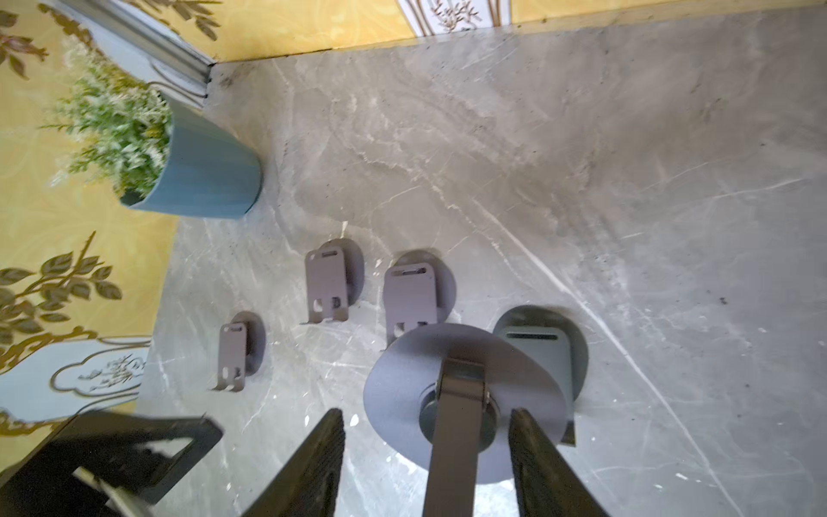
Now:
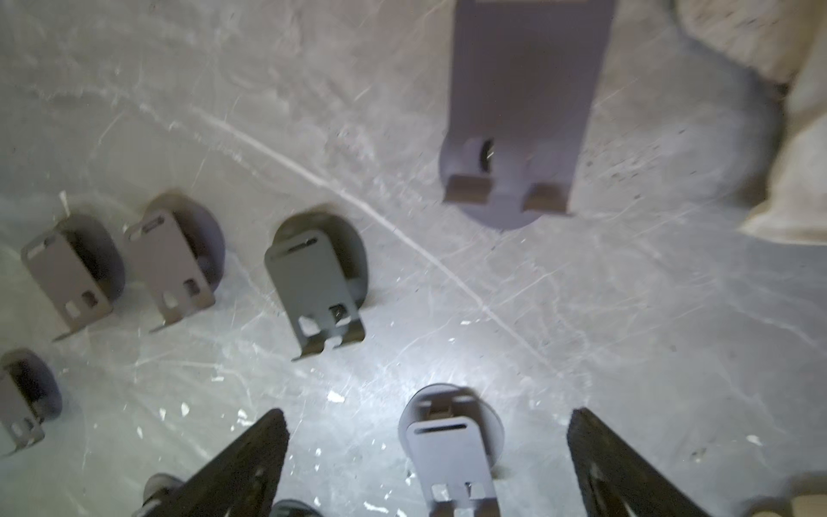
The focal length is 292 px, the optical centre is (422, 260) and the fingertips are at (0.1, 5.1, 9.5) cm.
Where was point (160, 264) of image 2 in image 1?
[406, 301]
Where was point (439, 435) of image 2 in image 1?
out of view
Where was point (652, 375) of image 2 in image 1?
out of view
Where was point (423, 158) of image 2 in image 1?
[679, 305]
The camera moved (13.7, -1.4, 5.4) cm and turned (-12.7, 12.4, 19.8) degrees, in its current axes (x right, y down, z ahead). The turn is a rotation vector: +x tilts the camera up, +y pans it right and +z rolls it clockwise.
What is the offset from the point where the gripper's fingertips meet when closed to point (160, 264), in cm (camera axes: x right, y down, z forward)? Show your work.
Same point in image 1: (406, 301)
Lens distortion: small
Corrected for the turn = (406, 301) rotated by (12.7, -12.4, -19.8) degrees = (346, 251)
Shift in x = 346 − 160 = 186 px
Pixels from centre = 346 − 422 = -76 px
Depth = (focal length × move right − pixels from centre × move ahead) / shift = (292 × 13.7 − (-76) × 5.4) / 186 = (4000.4 − (-410.4)) / 186 = 4410.8 / 186 = 23.7 cm
Right of the camera = (x − centre x) × depth / focal length = (160 − 422) × 23.7 / 292 = -21.3 cm
Down from the camera = (y − centre y) × depth / focal length = (264 − 260) × 23.7 / 292 = 0.3 cm
Offset = (right, down, depth) − fingertips = (-21.3, 0.3, 23.7) − (0.1, 5.1, 9.5) = (-21.4, -4.8, 14.2) cm
Between the fingers? no
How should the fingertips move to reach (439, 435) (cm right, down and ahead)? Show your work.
Same point in image 1: out of view, so can't triangulate
Depth ≈ 23.5 cm
Right of the camera ≈ 1.4 cm
Down from the camera ≈ 13.2 cm
Offset = (right, down, depth) − fingertips = (1.4, 13.2, 23.5) − (0.1, 5.1, 9.5) = (1.3, 8.1, 14.0) cm
Between the fingers? no
